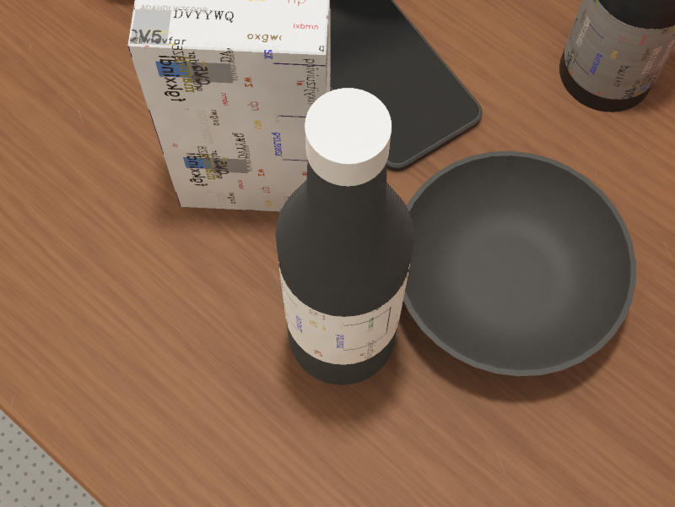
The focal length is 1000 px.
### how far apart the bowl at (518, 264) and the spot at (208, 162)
7.3 inches.

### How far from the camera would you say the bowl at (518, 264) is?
22.5 inches.

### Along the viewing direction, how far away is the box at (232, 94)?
18.4 inches.

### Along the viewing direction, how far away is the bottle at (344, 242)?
15.5 inches.

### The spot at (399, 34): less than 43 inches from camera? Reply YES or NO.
YES.

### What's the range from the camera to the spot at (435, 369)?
21.7 inches.

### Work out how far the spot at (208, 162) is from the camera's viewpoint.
21.0 inches.

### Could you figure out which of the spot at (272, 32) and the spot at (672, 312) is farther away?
The spot at (672, 312).

